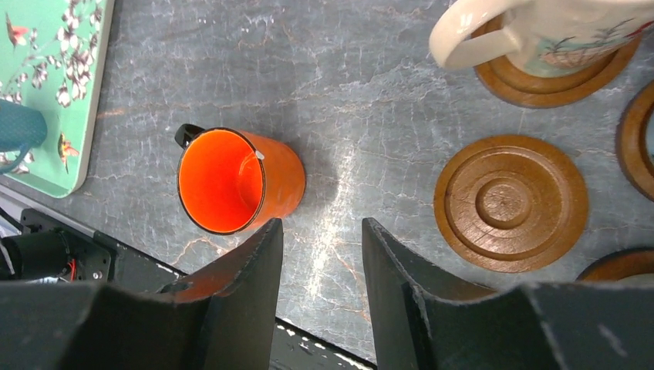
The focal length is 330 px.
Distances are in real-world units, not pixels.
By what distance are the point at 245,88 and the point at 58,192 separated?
0.325m

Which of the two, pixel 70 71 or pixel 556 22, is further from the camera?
pixel 70 71

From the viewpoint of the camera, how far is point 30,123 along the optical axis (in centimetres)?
45.6

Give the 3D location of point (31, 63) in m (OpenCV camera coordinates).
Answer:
(-0.435, -0.181, 0.488)

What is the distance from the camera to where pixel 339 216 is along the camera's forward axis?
0.322 metres

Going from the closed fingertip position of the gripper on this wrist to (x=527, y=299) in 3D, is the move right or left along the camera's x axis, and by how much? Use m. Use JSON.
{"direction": "right", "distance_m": 0.021}

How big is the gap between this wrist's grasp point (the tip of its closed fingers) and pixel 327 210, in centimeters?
17.8

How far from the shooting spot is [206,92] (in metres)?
0.377

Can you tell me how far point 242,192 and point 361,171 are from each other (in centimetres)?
12.1

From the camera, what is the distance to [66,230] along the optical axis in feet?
1.499

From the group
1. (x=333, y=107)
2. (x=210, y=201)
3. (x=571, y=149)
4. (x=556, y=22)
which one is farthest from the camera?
(x=333, y=107)

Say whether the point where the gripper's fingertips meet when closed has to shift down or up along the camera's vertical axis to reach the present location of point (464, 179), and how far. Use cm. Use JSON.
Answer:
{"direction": "up", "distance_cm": 2.2}

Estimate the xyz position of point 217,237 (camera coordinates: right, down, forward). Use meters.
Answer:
(-0.122, 0.058, 0.377)

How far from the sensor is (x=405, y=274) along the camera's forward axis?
8.2 centimetres

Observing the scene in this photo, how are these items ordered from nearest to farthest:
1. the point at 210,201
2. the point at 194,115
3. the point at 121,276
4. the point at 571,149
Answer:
1. the point at 571,149
2. the point at 210,201
3. the point at 194,115
4. the point at 121,276

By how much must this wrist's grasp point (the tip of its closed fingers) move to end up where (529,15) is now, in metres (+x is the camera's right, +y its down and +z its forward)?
(0.104, -0.103, 0.017)

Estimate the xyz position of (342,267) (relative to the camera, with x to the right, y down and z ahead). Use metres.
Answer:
(0.016, 0.078, 0.322)

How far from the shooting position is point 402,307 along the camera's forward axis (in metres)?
0.071

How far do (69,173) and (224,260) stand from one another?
49.9 cm

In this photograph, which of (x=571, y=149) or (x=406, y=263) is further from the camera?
(x=571, y=149)

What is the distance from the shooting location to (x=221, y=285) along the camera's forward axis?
7.5cm

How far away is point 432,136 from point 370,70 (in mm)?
84

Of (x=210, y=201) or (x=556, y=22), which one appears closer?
(x=556, y=22)

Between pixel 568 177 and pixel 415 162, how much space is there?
0.113 metres

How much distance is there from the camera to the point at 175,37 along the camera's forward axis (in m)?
0.392

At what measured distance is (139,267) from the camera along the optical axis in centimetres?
42.1

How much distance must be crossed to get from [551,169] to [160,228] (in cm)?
41.1
